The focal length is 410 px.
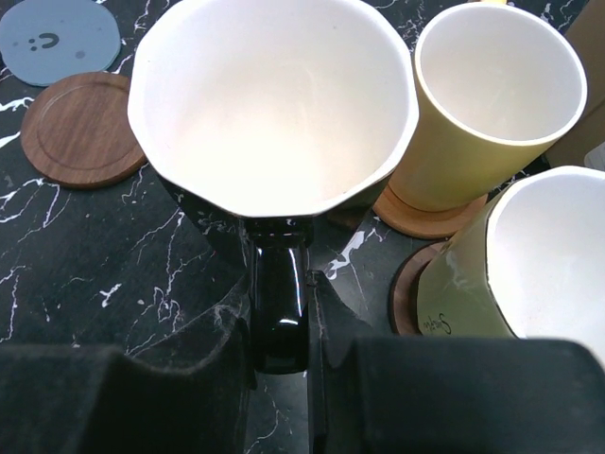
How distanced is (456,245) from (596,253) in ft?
0.182

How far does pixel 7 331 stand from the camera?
0.234 meters

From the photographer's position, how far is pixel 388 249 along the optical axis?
267mm

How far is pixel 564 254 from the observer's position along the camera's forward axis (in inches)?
6.93

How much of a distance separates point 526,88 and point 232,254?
171 millimetres

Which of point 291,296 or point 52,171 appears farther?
point 52,171

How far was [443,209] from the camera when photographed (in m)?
0.256

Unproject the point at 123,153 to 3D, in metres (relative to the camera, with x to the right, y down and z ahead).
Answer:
(-0.118, -0.048, 0.271)

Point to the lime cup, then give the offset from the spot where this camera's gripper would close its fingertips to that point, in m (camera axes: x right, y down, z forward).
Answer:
(585, 274), offset (0.128, 0.001, 0.023)

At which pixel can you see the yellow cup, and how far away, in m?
[495, 104], 0.223 m

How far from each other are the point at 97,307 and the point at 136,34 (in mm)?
207

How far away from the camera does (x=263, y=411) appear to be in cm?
22.9

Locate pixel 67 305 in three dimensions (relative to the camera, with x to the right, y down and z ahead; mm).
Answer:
(-139, 47, 242)

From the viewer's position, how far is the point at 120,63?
0.996 feet

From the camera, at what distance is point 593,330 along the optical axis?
16.5 cm

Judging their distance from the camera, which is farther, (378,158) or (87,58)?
(87,58)

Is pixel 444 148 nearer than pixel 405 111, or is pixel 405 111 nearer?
pixel 405 111

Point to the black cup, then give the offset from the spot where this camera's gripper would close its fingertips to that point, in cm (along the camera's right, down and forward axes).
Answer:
(273,104), offset (-0.4, -6.4, 0.2)

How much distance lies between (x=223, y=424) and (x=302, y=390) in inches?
7.22

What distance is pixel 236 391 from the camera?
2.98 inches
